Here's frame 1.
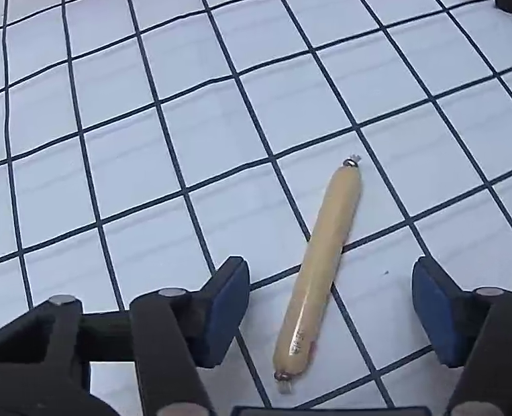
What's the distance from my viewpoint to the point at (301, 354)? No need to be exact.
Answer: The camera is 0.16 m from the point at (301, 354).
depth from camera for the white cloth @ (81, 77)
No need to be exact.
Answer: It's roughly 0.23 m from the lens.
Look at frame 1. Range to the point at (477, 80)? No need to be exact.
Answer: Roughly 0.21 m from the viewpoint.
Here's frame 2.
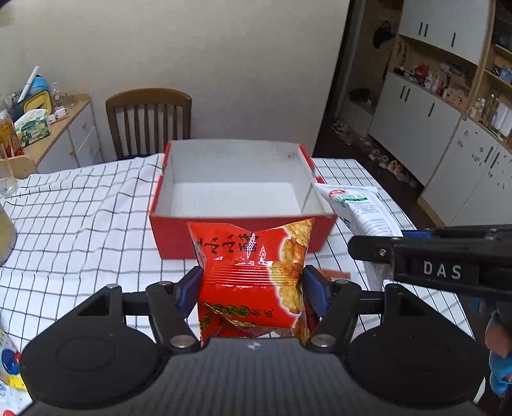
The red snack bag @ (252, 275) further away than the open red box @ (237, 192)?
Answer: No
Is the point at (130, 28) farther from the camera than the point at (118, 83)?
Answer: No
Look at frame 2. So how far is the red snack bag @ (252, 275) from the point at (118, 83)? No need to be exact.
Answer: 1.19 m
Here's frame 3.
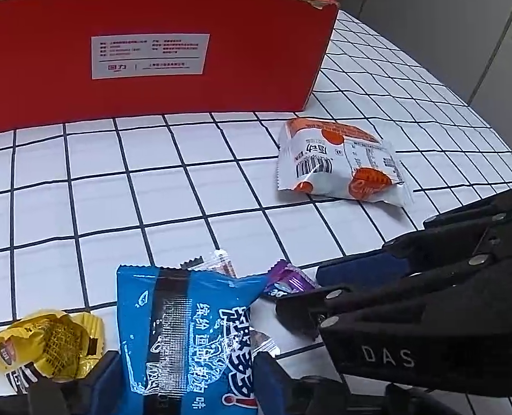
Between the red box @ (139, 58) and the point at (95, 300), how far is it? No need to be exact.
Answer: ~0.17 m
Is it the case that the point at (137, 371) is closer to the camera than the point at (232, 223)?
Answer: Yes
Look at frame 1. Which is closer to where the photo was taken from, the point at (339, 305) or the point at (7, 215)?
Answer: The point at (339, 305) is nearer.
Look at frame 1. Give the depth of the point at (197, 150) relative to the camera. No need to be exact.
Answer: Its depth is about 0.21 m.
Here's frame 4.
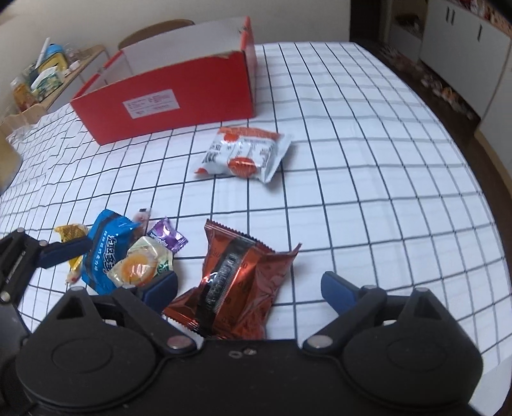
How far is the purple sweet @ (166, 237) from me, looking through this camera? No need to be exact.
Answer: The depth is 0.24 m.
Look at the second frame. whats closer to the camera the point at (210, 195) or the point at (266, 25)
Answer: The closer one is the point at (210, 195).
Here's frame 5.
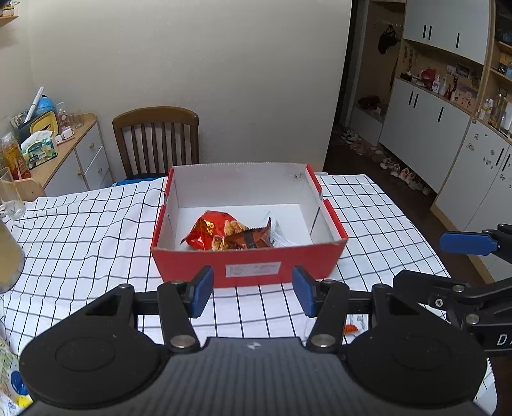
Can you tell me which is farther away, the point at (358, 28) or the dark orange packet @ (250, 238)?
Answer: the point at (358, 28)
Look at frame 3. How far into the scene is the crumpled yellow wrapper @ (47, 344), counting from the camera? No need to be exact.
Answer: It's 0.13 m away.
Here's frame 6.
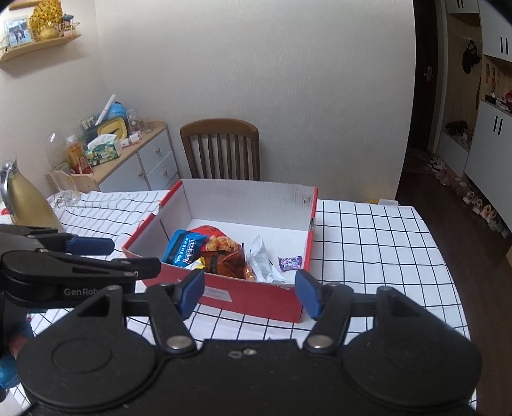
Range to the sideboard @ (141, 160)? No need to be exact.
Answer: Looks like 0.99 m.
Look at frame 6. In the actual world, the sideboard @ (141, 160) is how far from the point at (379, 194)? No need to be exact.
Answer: Around 1.28 m.
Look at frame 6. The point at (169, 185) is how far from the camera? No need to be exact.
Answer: 1.25 m from the camera.
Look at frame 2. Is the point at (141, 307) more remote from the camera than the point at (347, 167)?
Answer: No
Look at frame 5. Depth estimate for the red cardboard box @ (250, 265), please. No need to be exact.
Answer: 0.34 m.
